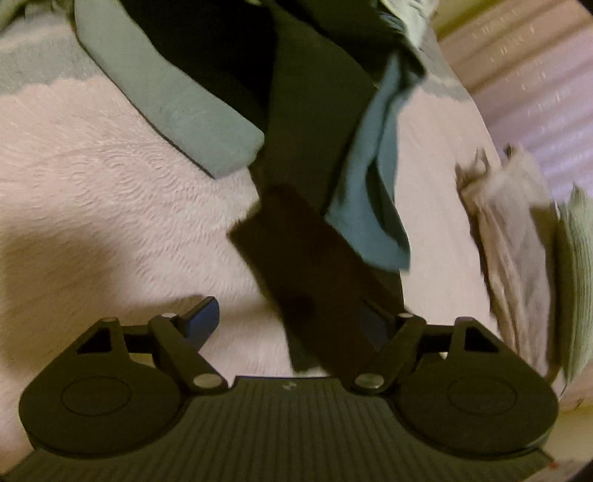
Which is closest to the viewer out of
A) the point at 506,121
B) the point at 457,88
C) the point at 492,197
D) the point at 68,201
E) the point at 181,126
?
the point at 68,201

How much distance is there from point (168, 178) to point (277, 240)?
0.254ft

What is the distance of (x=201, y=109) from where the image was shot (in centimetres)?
15.8

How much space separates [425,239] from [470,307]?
0.15 meters

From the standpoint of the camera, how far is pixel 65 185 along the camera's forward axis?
0.11 metres

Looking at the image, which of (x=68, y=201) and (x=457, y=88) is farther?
(x=457, y=88)

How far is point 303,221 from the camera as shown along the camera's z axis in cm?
17.8

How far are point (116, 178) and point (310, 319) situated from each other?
14.6cm

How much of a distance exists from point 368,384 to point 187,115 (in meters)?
0.17

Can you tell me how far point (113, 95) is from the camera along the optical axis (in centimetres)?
13.4

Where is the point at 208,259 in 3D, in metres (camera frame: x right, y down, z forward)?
(-0.050, 0.007, 0.152)

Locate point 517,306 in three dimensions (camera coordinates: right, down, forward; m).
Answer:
(0.426, 0.114, 0.401)

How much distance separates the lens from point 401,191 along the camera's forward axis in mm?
290

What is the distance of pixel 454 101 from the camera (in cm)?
61.1

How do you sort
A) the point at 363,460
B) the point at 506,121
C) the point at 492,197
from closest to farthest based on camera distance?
the point at 363,460 → the point at 492,197 → the point at 506,121

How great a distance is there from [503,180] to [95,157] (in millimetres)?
519

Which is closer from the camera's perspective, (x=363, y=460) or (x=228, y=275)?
(x=363, y=460)

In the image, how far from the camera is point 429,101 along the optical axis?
0.46m

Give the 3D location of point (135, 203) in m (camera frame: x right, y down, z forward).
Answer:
(-0.089, -0.024, 0.133)

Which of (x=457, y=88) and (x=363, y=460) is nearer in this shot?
(x=363, y=460)

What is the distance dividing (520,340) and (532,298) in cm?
10.5

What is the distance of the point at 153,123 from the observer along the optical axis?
0.14 metres

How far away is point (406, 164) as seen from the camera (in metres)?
0.32
